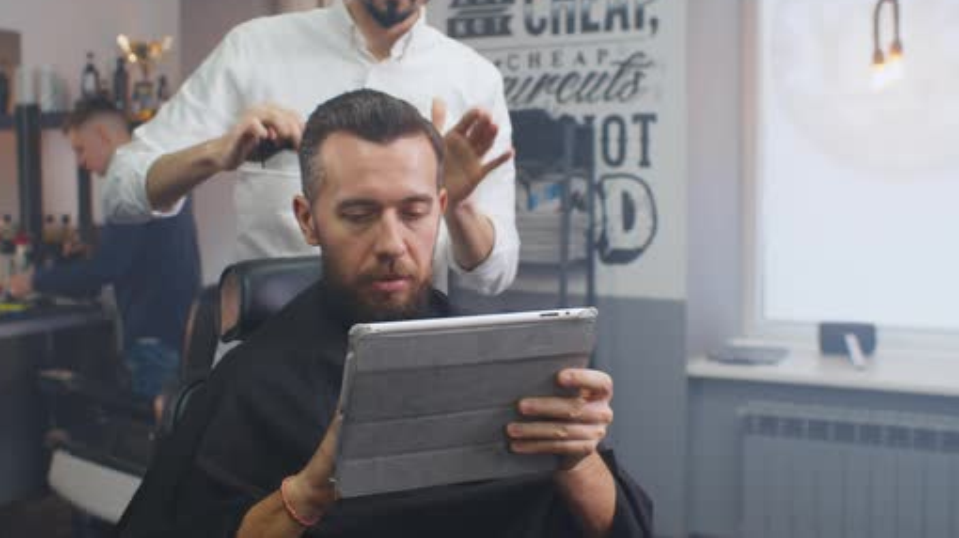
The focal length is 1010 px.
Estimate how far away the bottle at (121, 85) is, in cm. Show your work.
Edge pixels: (121, 55), (120, 107)
Actual span: about 24.6 cm
Apparent span = sqrt((121 - 120)^2 + (107 - 55)^2) = 52 px
Depth = focal length * actual span / apparent span = 1010 * 24.6 / 52 = 477.8 cm
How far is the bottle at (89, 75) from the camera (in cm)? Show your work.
Edge pixels: (88, 51), (91, 96)
Actual span: about 20.8 cm
Apparent span = sqrt((91 - 88)^2 + (96 - 51)^2) = 45 px
Depth = focal length * actual span / apparent span = 1010 * 20.8 / 45 = 466.8 cm
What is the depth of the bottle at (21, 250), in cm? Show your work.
Edge pixels: (21, 232), (20, 272)
Actual span: about 17.0 cm
Apparent span = sqrt((21 - 20)^2 + (272 - 232)^2) = 40 px
Depth = focal length * actual span / apparent span = 1010 * 17.0 / 40 = 429.2 cm
